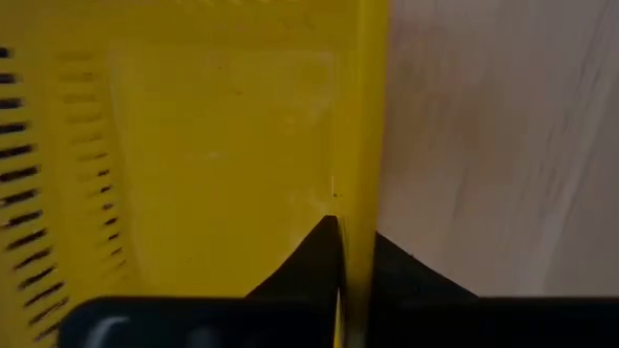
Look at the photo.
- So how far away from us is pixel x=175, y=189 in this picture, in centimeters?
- Around 18.7 centimeters.
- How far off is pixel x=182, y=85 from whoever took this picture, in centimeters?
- Around 17.3 centimeters.
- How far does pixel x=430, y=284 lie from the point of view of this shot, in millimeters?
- Around 63 millimeters.
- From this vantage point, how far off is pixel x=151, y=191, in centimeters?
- Around 18.9 centimeters.
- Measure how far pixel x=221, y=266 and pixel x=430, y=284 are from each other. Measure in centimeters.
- Around 15.5 centimeters.
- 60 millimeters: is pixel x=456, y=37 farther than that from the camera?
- Yes.
